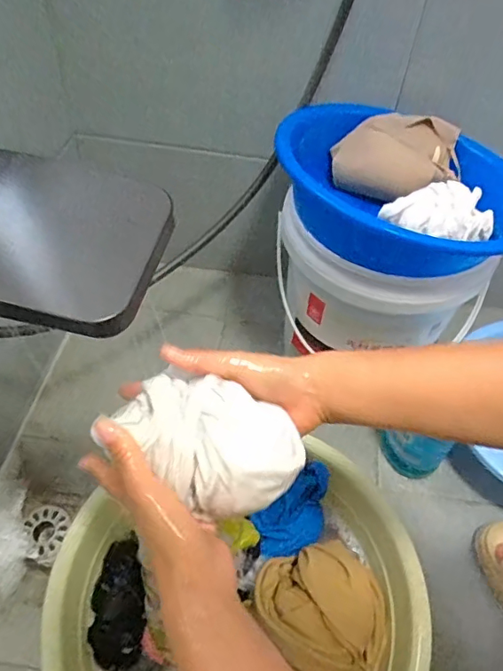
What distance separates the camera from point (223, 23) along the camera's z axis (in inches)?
27.26

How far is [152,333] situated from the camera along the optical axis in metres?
0.93

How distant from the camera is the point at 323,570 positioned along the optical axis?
1.881 ft

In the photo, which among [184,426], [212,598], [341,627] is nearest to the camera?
[212,598]

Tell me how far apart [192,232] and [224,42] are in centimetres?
33.7

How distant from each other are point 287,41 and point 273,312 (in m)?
0.48

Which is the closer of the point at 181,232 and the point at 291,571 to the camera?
the point at 291,571

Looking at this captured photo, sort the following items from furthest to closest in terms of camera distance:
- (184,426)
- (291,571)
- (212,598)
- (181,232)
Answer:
1. (181,232)
2. (291,571)
3. (184,426)
4. (212,598)

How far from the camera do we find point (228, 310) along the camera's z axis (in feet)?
3.23

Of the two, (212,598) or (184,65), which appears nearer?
(212,598)

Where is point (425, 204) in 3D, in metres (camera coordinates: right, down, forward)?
(0.224, -0.168, 0.648)

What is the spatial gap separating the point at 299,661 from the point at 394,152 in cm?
63.1

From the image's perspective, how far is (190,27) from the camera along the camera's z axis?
2.318ft

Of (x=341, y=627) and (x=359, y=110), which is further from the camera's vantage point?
(x=359, y=110)

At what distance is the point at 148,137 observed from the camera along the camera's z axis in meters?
0.83

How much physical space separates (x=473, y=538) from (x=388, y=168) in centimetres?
54.2

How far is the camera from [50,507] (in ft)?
2.50

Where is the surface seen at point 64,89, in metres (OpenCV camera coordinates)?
(-0.286, -0.377, 0.778)

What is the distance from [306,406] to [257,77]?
569 mm

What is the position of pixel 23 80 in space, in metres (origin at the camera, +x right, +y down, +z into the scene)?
(-0.341, -0.382, 0.761)

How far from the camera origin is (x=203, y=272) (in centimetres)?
100.4

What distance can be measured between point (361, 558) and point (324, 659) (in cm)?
15.3

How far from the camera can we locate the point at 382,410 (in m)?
0.36
